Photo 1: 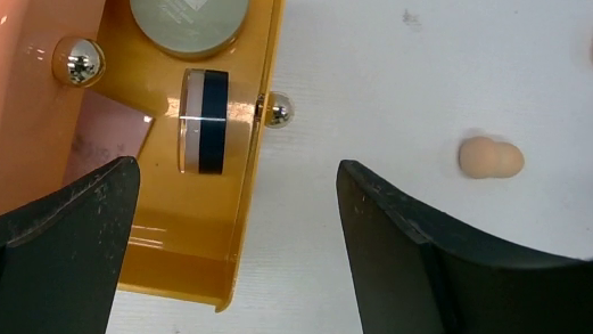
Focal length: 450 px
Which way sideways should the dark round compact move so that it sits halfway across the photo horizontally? Right
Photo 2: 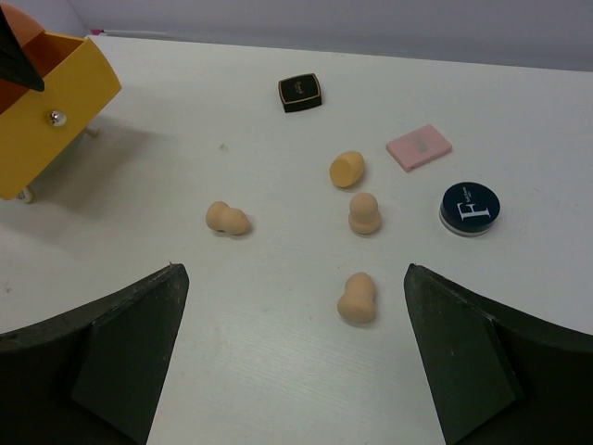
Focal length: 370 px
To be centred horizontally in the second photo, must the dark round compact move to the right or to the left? Left
